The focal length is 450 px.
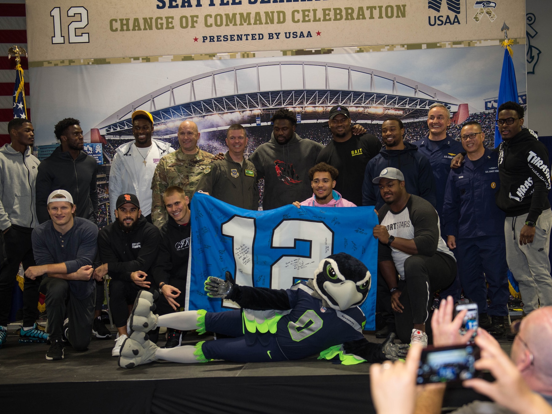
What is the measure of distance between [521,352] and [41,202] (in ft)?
15.4

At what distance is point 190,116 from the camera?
19.3 ft

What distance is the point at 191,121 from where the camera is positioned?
5034mm

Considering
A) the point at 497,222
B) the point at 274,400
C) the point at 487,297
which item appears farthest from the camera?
the point at 487,297

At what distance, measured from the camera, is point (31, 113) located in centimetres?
573

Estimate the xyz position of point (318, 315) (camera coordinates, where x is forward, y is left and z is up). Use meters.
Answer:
(3.25, -0.30, -0.78)

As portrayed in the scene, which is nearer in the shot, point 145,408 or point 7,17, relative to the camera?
point 145,408

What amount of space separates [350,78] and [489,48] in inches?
68.2

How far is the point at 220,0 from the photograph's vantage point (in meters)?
5.77

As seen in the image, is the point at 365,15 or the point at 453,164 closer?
the point at 453,164

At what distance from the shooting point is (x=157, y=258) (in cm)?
425

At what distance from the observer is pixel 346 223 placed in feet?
13.5

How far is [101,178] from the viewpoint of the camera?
19.3ft

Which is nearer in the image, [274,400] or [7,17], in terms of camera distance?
[274,400]

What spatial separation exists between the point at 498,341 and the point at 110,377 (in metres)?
3.22

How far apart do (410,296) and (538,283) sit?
152 centimetres

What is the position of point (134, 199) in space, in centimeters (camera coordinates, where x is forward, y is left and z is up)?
(429, 135, 7)

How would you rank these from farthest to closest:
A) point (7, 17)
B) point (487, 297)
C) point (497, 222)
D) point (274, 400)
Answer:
point (7, 17) → point (487, 297) → point (497, 222) → point (274, 400)

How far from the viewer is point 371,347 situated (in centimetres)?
330

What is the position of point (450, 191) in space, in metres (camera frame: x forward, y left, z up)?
(4.70, -1.79, 0.16)

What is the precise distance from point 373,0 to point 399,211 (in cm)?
313

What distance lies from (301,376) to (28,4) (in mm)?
5669

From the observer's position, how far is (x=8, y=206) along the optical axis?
4.76m
